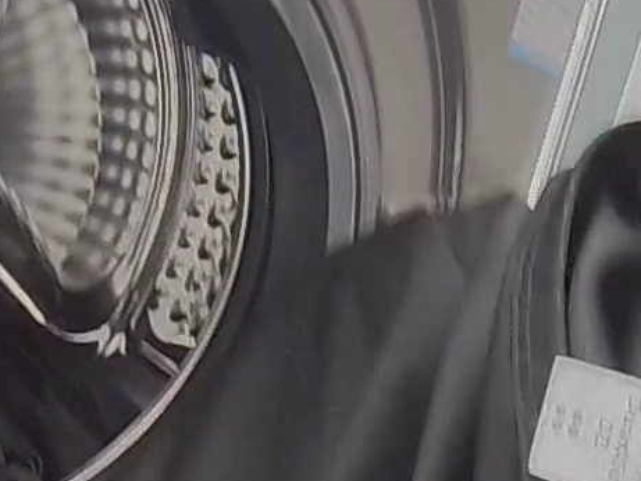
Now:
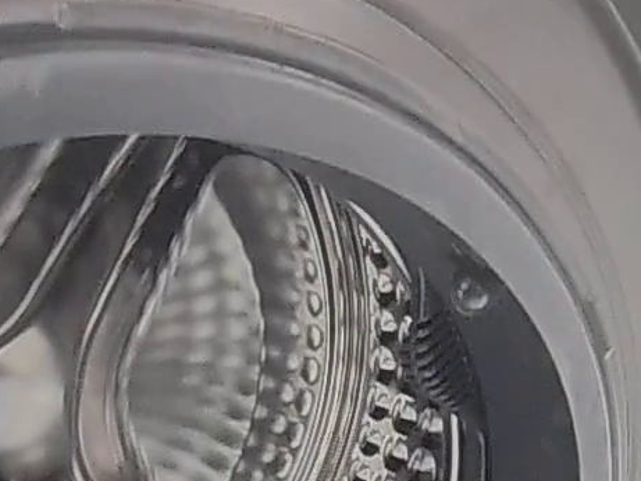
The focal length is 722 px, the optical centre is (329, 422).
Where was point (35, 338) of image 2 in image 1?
out of view
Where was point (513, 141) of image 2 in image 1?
out of view
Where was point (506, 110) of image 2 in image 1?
out of view
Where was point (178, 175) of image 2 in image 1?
out of view
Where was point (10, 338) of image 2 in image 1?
out of view
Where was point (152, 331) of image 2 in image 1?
out of view
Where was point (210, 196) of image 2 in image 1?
out of view
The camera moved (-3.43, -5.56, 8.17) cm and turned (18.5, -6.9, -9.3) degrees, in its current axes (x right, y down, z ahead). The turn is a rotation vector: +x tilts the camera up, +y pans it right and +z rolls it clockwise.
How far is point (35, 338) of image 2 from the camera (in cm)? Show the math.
Same point in image 1: out of view, so can't triangulate
Depth ≈ 38.2 cm
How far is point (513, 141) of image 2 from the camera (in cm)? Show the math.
Same point in image 1: out of view, so can't triangulate
Depth ≈ 16.0 cm
